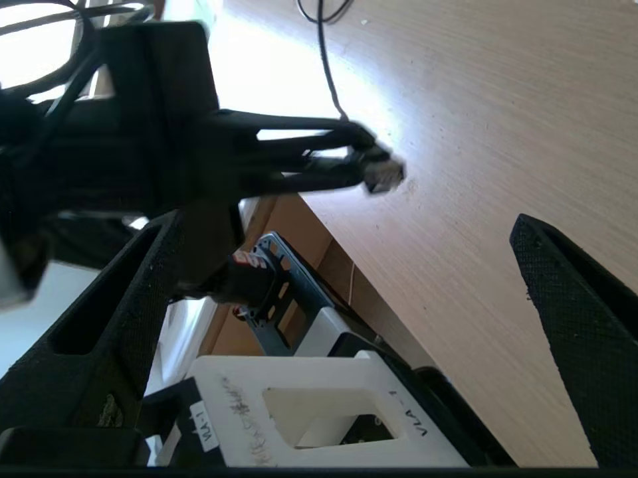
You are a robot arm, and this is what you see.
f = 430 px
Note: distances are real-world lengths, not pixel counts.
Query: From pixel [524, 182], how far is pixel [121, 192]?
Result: 349 mm
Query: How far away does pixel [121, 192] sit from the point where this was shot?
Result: 193 mm
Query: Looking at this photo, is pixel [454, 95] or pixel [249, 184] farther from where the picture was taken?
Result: pixel [454, 95]
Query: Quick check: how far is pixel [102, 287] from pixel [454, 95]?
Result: 466 mm
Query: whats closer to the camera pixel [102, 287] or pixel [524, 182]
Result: pixel [102, 287]
